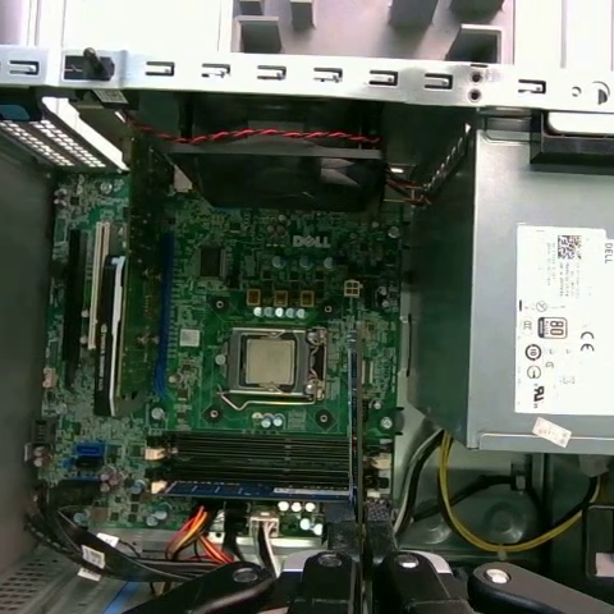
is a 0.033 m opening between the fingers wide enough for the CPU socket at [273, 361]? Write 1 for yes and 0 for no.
0
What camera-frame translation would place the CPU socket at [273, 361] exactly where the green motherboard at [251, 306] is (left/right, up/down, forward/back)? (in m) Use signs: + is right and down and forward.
-0.016, -0.037, +0.006
